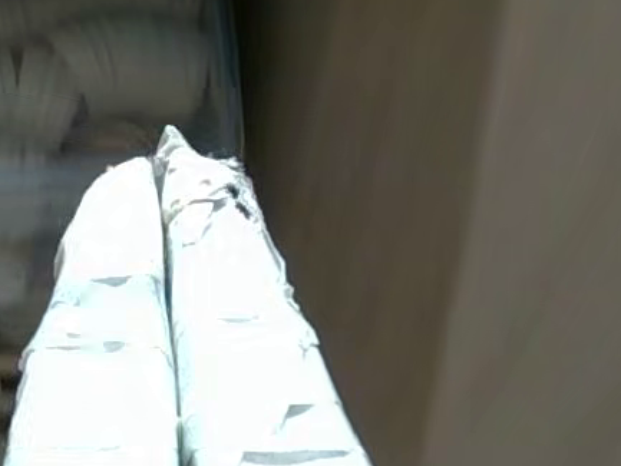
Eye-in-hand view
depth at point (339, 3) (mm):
467
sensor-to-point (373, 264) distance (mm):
439
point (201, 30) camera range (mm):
719
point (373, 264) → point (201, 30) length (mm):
347
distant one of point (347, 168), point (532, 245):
point (347, 168)
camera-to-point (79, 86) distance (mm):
668
